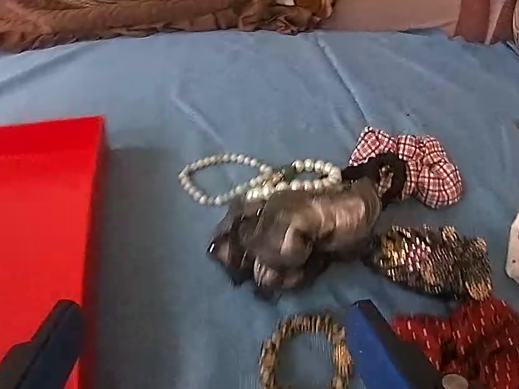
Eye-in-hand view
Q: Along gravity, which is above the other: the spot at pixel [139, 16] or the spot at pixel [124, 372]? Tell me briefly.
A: It's the spot at pixel [139, 16].
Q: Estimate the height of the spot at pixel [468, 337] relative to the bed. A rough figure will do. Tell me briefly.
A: Its height is 0.03 m.
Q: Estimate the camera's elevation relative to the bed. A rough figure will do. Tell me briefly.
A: The camera is at 0.21 m.
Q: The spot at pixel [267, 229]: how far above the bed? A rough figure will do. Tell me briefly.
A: It's 0.06 m up.
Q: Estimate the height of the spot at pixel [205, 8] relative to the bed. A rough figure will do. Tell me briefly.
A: It's 0.03 m up.
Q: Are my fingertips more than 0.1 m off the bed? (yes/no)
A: no
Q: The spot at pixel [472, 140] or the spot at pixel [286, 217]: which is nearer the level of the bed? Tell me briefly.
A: It's the spot at pixel [472, 140].
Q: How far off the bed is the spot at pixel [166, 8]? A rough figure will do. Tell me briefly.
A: Its height is 0.03 m.
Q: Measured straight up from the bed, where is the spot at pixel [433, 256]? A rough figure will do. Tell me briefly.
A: It's 0.04 m up.
